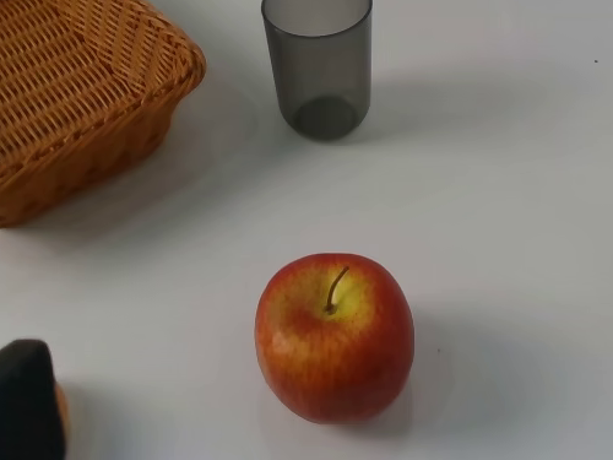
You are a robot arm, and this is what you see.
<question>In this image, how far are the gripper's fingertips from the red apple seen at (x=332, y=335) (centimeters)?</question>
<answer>22.1</answer>
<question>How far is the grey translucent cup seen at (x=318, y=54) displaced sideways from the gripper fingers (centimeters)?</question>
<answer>0.3 to the left</answer>
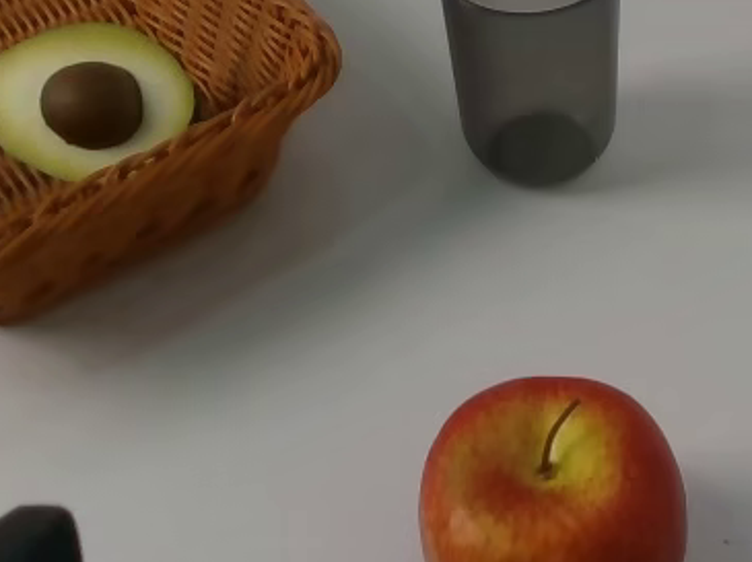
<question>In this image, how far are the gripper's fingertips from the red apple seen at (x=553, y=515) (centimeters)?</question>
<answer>22.2</answer>
